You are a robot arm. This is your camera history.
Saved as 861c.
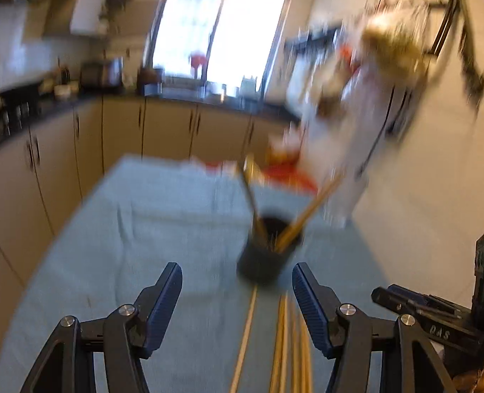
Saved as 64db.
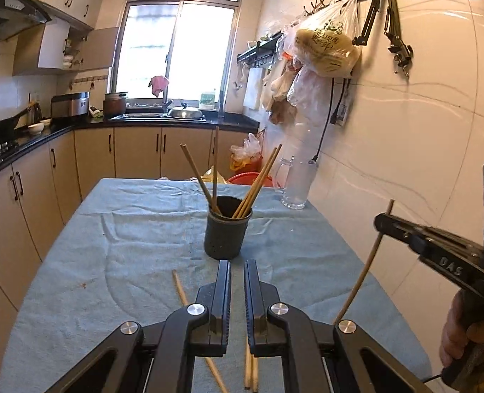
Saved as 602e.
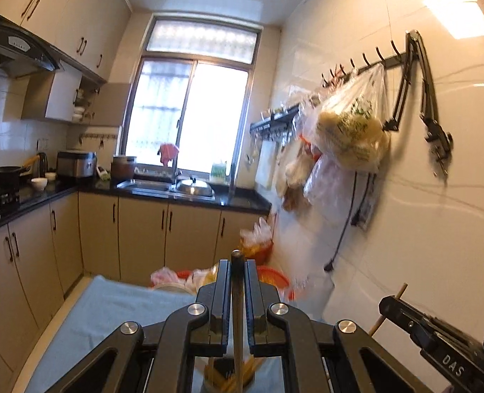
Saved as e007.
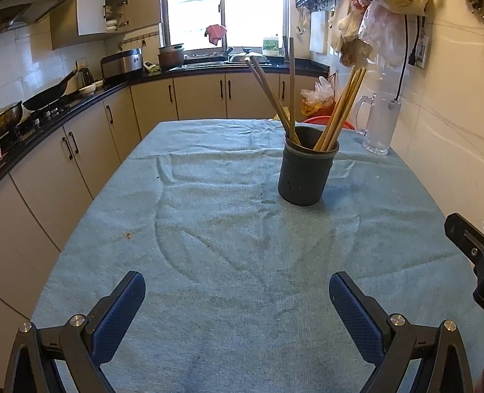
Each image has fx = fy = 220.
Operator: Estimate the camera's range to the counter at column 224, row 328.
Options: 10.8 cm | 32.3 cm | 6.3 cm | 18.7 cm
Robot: 18.7 cm
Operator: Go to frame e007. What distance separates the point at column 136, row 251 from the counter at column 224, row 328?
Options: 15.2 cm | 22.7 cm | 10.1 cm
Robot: 15.2 cm
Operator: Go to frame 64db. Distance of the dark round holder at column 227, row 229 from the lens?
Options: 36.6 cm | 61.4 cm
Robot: 36.6 cm
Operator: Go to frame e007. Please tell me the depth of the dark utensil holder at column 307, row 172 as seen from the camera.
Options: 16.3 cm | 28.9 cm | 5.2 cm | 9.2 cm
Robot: 28.9 cm
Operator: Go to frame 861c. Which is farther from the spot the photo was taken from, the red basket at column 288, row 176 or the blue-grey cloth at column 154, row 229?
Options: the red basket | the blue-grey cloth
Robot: the red basket
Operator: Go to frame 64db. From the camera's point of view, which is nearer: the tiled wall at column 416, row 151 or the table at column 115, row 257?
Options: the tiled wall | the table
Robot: the table
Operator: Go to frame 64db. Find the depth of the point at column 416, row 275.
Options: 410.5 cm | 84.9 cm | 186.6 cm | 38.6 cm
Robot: 38.6 cm
